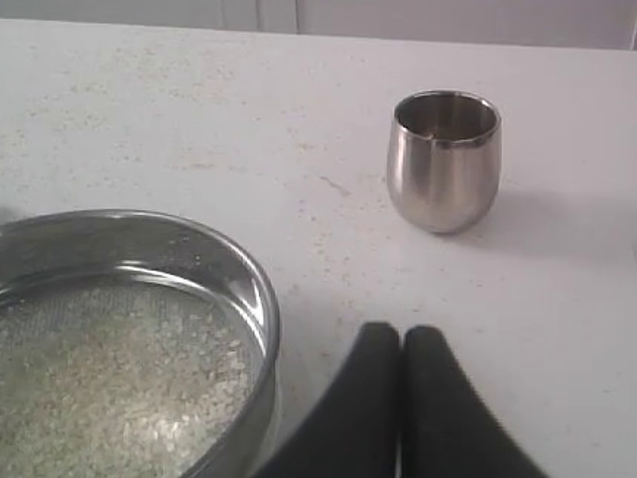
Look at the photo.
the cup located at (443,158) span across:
7.1 cm
